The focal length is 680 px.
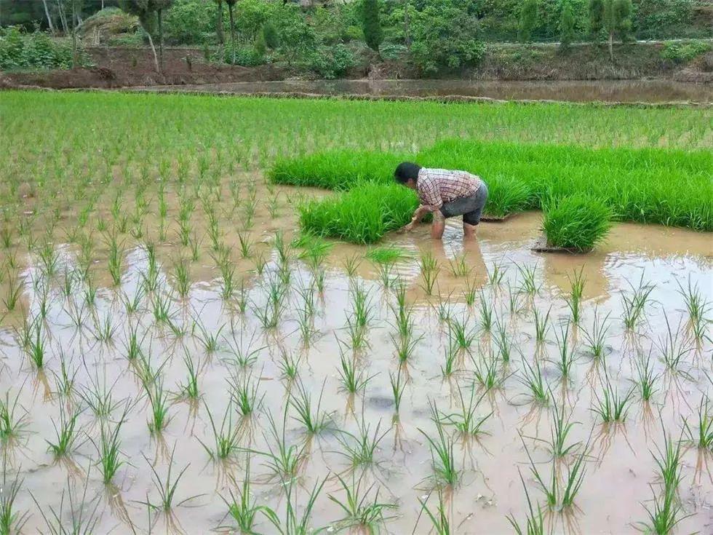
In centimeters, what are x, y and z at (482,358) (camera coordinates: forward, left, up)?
(250, -47, -34)

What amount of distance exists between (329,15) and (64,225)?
3307 centimetres

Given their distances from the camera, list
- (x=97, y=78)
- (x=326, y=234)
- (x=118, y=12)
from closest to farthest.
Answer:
(x=326, y=234) → (x=97, y=78) → (x=118, y=12)

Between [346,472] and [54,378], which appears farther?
[54,378]

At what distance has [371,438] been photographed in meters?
1.98

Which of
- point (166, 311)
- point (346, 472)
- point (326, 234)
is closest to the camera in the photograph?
point (346, 472)

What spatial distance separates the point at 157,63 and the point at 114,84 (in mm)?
3209

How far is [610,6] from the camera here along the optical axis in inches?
1022

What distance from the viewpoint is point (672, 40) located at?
27.7m

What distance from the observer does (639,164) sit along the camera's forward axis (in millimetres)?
5879

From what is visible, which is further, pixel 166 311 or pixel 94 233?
pixel 94 233

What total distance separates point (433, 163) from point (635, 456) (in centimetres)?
408

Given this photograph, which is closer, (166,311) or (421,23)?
(166,311)

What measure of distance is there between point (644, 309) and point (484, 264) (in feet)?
3.17

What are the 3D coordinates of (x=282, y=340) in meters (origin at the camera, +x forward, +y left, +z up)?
(2.74, 0.30, -0.29)

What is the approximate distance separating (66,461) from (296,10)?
35.6 metres

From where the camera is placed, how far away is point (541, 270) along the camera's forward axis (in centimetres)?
356

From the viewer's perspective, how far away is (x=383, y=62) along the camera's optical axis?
30531 millimetres

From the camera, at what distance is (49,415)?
2.17m

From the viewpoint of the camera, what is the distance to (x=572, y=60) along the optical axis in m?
27.9

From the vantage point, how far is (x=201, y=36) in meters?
33.1

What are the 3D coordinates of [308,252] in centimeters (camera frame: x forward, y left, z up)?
(384, 27, 8)

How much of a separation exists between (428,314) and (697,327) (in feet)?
3.54
